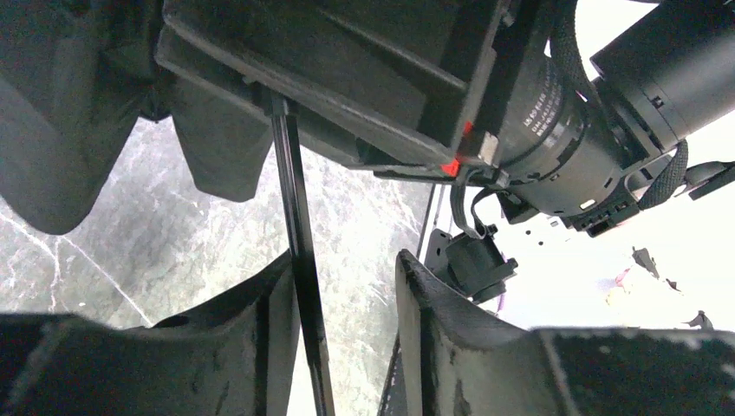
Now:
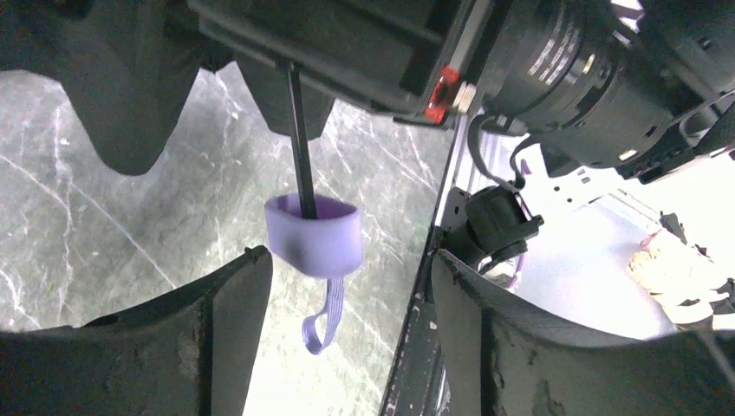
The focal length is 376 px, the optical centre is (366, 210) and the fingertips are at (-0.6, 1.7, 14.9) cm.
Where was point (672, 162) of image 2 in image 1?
[619, 215]
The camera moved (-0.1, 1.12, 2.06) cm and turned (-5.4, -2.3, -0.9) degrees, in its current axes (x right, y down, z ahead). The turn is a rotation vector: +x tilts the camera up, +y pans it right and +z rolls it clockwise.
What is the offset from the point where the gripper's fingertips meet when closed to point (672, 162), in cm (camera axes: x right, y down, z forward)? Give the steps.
In image 1: (619, 215)
Lens distortion: small
With the camera's turn undone = (619, 215) rotated by (5.4, 2.3, 0.9) degrees = (642, 183)
Shift in x = 642 - 672 = -30 px
Pixels from centre = 642 - 366 = 276 px
Depth = (focal length * move right - pixels from centre * move ahead) / shift = (376 * (-0.1) - 276 * 2.06) / (-30) = (-37.6 - 568.56) / (-30) = -606.16 / (-30) = 20.2 cm
Right of the camera: about 16.7 cm
Down from the camera: about -2.6 cm
From the fingertips = (right, down, depth) - fingertips = (16.7, -2.6, 20.2) - (-0.6, 1.7, 14.9) = (17.3, -4.3, 5.3) cm
Would closing now pinch that exact spot? no
